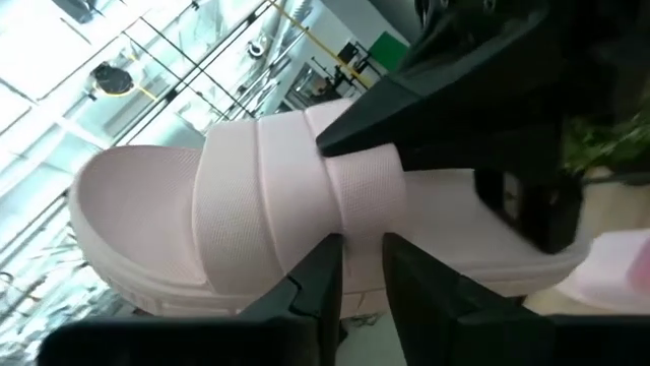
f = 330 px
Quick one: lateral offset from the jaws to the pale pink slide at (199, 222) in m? left by 0.049 m
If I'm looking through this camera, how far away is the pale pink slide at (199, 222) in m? approx. 0.101 m
